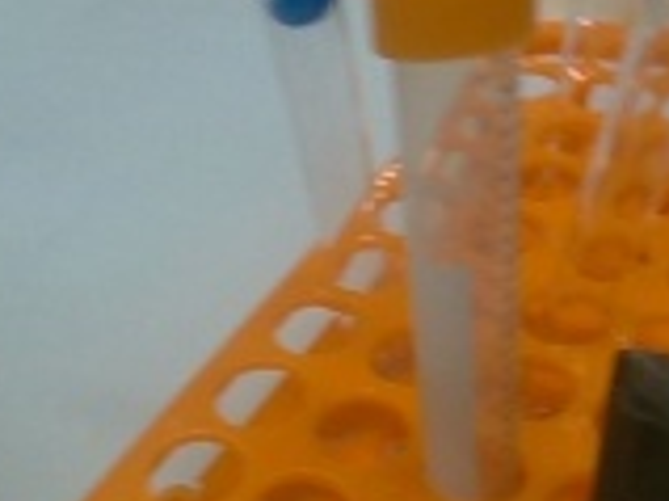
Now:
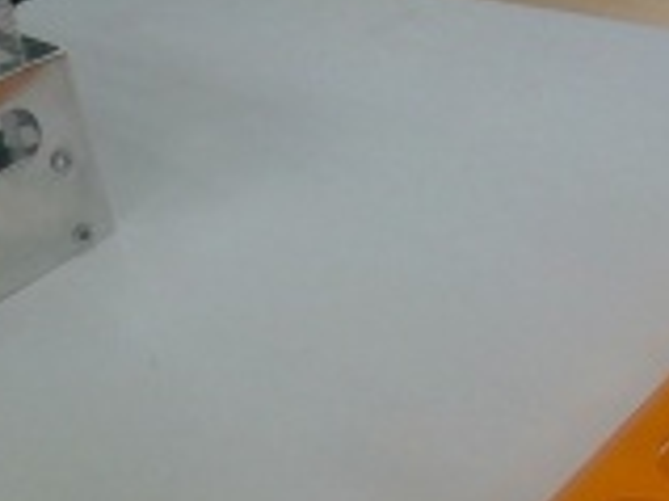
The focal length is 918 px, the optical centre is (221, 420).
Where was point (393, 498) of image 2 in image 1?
[104, 423]
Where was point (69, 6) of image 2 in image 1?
out of view
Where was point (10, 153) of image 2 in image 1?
out of view
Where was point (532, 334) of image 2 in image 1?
[226, 266]
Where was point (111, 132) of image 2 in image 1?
out of view
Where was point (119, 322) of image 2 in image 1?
out of view
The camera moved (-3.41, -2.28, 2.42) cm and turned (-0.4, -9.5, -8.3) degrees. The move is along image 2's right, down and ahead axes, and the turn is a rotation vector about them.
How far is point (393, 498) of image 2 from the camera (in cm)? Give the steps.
Same point in image 1: (104, 423)
Lens distortion: small
Without the rotation = (104, 423) rotated by (0.4, 9.5, 8.3) degrees = (258, 411)
Disparity in x = 258 − 393 = -135 px
Pixels from centre = 258 − 221 = 37 px
Depth = (focal length × move right − pixels from centre × move ahead) ÷ disparity = (918 × (-3.41) − 37 × 2.42) ÷ (-135) = (-3130.38 − 89.54) ÷ (-135) = -3219.92 ÷ (-135) = 23.9 cm
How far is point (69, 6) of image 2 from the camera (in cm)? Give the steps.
Same point in image 1: out of view, so can't triangulate
Estimated depth ≈ 56.0 cm
